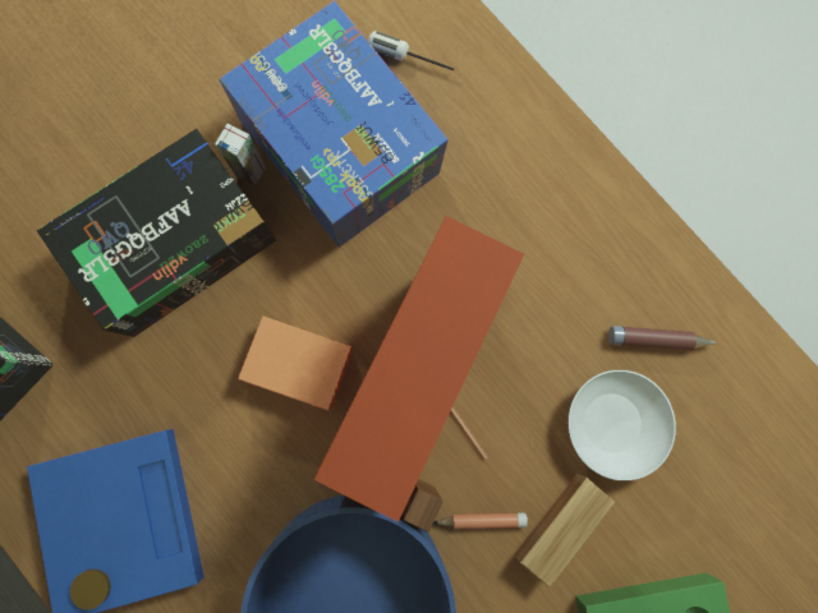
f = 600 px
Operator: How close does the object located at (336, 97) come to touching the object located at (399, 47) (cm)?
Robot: 2.3 centimeters
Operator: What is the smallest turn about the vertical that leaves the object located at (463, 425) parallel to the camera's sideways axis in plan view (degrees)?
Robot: 55°
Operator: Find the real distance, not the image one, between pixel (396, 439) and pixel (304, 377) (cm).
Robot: 17.7 centimeters
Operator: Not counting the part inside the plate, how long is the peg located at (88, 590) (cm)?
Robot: 0.6 centimeters
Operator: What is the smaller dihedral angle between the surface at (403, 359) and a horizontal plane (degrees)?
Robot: 0°
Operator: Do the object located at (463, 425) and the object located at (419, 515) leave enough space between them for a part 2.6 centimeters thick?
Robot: yep
